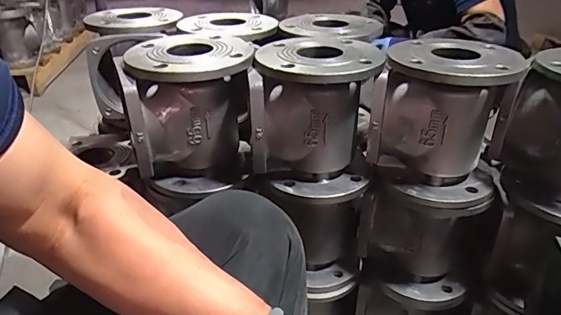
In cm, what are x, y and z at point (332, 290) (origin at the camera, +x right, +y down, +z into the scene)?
(9.3, 23.9, 76.4)

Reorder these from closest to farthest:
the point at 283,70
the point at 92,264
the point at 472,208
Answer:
the point at 92,264 < the point at 283,70 < the point at 472,208

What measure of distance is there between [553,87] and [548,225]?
0.20 metres

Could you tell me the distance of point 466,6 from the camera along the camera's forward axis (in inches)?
85.76

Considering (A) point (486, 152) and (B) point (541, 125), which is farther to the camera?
(A) point (486, 152)

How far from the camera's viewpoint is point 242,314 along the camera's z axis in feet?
1.12

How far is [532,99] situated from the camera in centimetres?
65.1

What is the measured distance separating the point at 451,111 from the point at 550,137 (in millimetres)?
145

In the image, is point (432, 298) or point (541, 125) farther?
point (432, 298)

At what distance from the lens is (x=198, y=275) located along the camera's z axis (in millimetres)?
359

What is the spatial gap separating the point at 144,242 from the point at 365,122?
0.64 meters

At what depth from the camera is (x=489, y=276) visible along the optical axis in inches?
30.65

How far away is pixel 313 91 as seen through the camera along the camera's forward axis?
59.7 centimetres

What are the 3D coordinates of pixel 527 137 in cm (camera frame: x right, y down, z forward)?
(38.4, -3.1, 66.3)

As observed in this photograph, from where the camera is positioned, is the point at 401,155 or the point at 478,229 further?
the point at 478,229

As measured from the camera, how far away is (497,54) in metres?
0.68

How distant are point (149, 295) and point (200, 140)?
0.31 meters

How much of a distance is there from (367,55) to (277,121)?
0.16 m

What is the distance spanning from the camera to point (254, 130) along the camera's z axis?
0.59 meters

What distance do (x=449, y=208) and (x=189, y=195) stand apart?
15.57 inches

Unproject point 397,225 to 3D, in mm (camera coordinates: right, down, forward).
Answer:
(205, 119, 745)

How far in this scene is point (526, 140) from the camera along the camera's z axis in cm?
66.6

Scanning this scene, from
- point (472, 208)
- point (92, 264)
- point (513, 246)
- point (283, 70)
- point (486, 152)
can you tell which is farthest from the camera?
point (486, 152)
